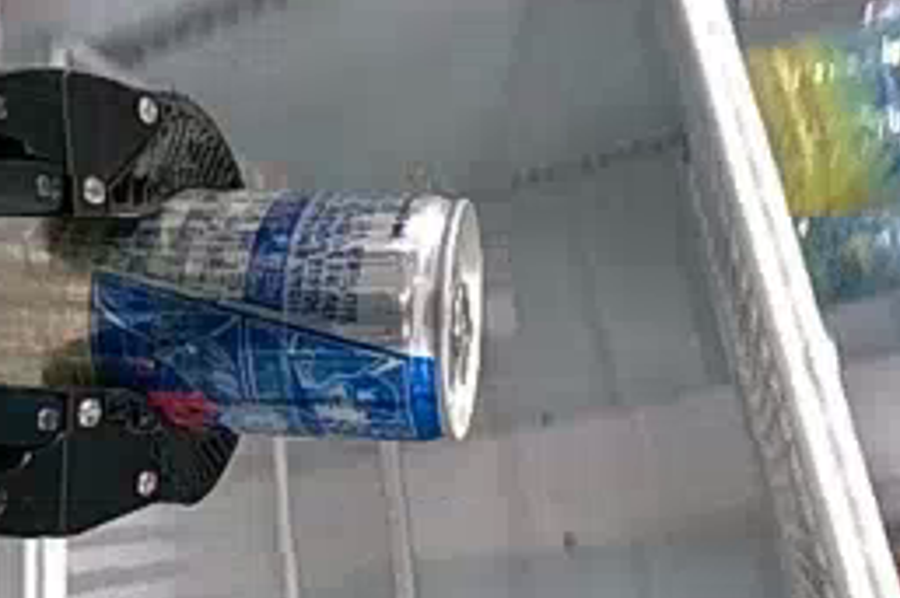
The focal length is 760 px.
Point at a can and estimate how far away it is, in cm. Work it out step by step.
Position in the image: (274, 309)
Opposite edges: (160, 406), (167, 203)
Span in the image = sqrt((167 - 160)^2 + (406 - 203)^2) = 203 px
Physical span ≈ 4.1 cm
Distance = focal length * physical span / span in the image = 760 * 4.1 / 203 = 15.3 cm
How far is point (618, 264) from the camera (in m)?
0.600
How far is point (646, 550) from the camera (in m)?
0.550
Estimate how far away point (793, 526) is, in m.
0.500
